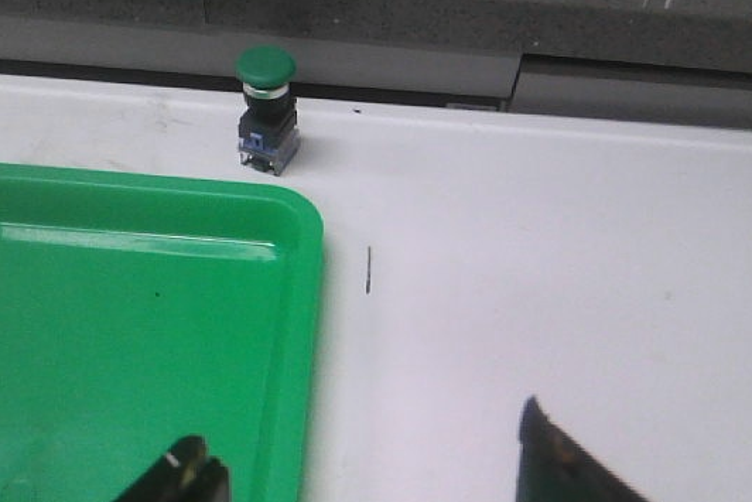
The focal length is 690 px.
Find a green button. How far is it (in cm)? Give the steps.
Pixel: (263, 67)
Edges: (236, 67), (294, 67)
Apparent span = 294 - 236 = 58 px
Actual span ~ 3.5 cm
Distance from the camera = focal length * actual span / apparent span = 690 * 3.5 / 58 = 41.6 cm
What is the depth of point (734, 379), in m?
0.40
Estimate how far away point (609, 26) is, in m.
0.47
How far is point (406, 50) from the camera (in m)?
0.50
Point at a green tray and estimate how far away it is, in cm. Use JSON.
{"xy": [99, 316], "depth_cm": 39.1}
